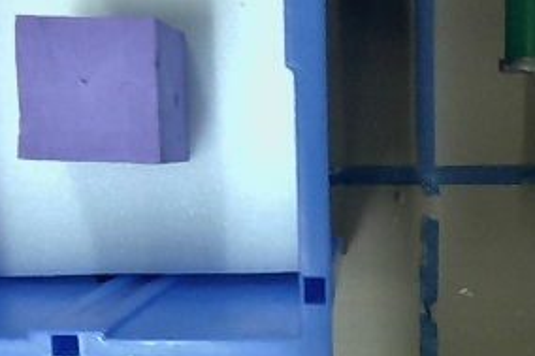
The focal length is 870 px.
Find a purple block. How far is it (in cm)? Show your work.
Position in the image: (102, 80)
Endpoints: (19, 90), (185, 90)
Size in the image = 185 − 19 = 166 px
Physical size ≈ 7.3 cm
Depth = focal length × physical size ÷ size in the image = 870 × 7.3 ÷ 166 = 38.3 cm
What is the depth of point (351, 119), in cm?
44.8
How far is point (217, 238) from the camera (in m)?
0.427
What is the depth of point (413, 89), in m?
0.445
